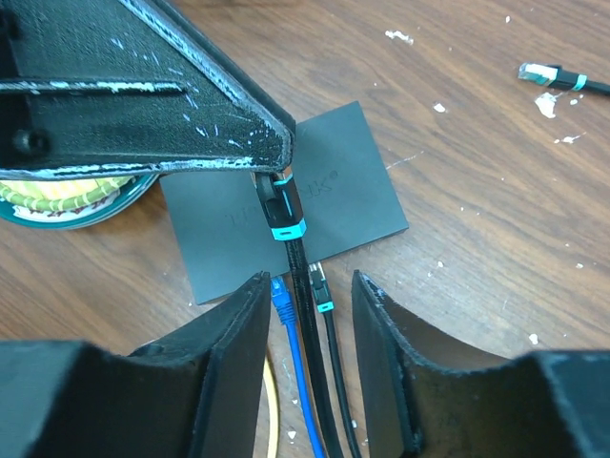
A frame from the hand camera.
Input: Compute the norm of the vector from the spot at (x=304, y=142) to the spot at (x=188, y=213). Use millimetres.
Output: Approx. 99 mm.
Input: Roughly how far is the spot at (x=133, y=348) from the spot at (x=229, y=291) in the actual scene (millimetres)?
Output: Approx. 99 mm.
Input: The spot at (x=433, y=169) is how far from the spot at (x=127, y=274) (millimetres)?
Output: Approx. 254 mm.
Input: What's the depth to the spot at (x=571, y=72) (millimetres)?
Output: Approx. 281 mm.
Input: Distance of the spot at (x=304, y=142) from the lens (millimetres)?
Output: Approx. 271 mm.
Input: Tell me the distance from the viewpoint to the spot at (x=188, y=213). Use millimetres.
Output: Approx. 275 mm.
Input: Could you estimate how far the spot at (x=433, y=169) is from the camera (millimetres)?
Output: Approx. 284 mm.
